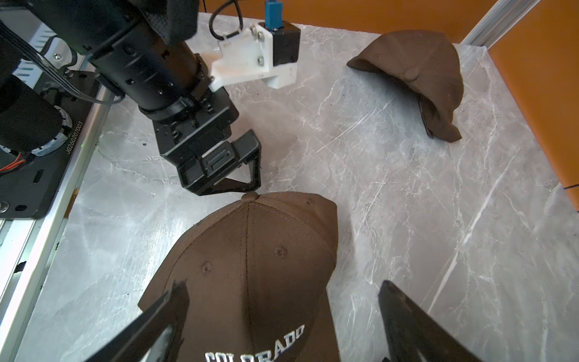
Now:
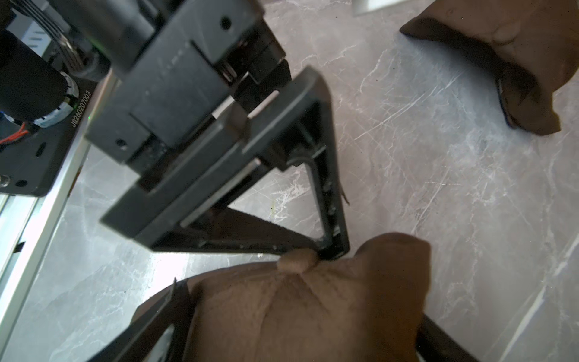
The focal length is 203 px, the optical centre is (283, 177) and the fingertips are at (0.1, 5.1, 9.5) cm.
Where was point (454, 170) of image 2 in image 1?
[391, 172]
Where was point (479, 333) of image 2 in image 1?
[413, 292]
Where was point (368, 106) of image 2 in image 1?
[325, 125]
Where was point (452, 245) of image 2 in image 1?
[392, 228]
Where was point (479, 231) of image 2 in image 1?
[411, 216]
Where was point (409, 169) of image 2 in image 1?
[358, 173]
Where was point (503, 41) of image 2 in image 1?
[410, 79]
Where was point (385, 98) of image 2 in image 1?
[338, 118]
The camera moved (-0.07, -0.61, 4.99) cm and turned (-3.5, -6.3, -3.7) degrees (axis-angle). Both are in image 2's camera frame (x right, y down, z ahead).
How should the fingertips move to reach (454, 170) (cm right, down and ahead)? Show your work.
In image 1: (391, 172)
Lens distortion: small
Without the rotation = (391, 172) rotated by (3.5, 6.3, 3.7) degrees = (422, 167)
Shift in x = 422 − 454 = -32 px
Pixels from centre = 422 − 283 = 139 px
Depth = (focal length × move right − pixels from centre × move ahead) / shift = (203 × (-0.07) − 139 × 4.99) / (-32) = (-14.21 − 693.61) / (-32) = -707.82 / (-32) = 22.1 cm
Right of the camera = (x − centre x) × depth / focal length = (454 − 283) × 22.1 / 203 = 18.6 cm
Down from the camera = (y − centre y) × depth / focal length = (170 − 177) × 22.1 / 203 = -0.8 cm
Offset = (right, down, depth) − fingertips = (18.6, -0.8, 22.1) − (0.1, 5.1, 9.5) = (18.5, -5.9, 12.6) cm
Between the fingers? no
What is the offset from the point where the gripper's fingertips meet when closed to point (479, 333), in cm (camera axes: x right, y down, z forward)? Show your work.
In image 1: (413, 292)
Lens distortion: small
Without the rotation = (413, 292) rotated by (3.5, 6.3, 3.7) degrees = (434, 293)
Shift in x = 434 − 479 = -45 px
Pixels from centre = 434 − 283 = 151 px
Depth = (focal length × move right − pixels from centre × move ahead) / shift = (203 × (-0.07) − 151 × 4.99) / (-45) = (-14.21 − 753.49) / (-45) = -767.7 / (-45) = 17.1 cm
Right of the camera ≈ 16.5 cm
Down from the camera ≈ 12.4 cm
Offset = (right, down, depth) − fingertips = (16.5, 12.4, 17.1) − (0.1, 5.1, 9.5) = (16.4, 7.3, 7.6) cm
Between the fingers? no
